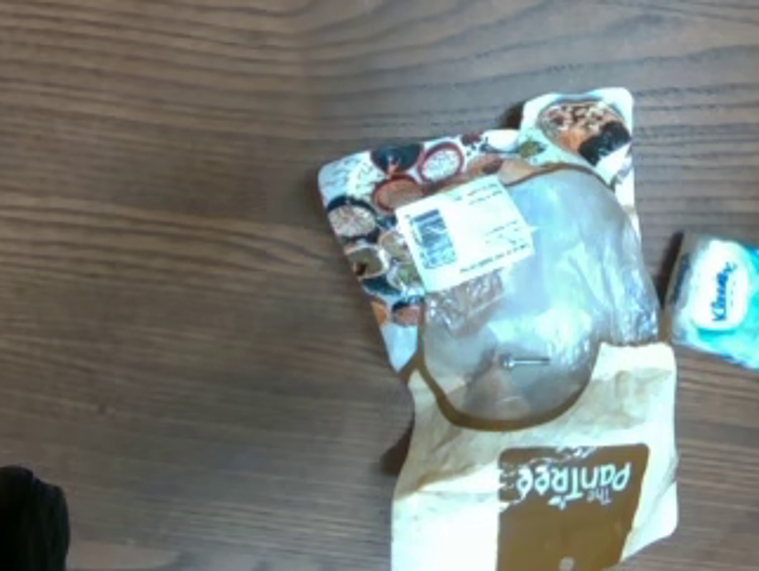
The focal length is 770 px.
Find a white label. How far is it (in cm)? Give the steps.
Location: (467, 232)
Opposite edges: (413, 252), (516, 211)
Size in the image = √((516 − 413)² + (252 − 211)²) = 111 px
Actual size ≈ 4.7 cm
Distance = focal length × actual size ÷ size in the image = 770 × 4.7 ÷ 111 = 32.6 cm
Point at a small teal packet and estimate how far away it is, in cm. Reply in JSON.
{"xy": [734, 277], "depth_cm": 33.3}
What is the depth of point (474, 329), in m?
0.343
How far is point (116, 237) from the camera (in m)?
0.359
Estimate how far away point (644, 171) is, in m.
0.369
